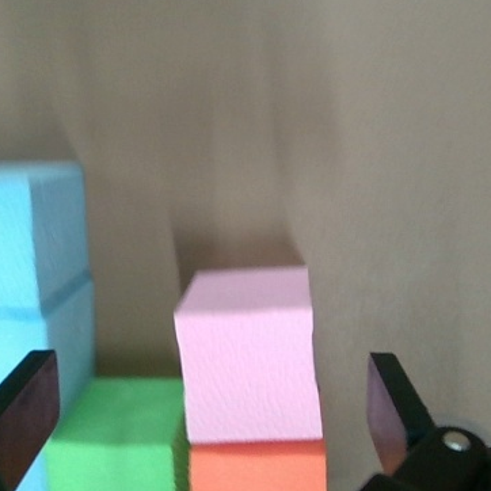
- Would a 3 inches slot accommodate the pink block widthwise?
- yes
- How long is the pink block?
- 3.3 inches
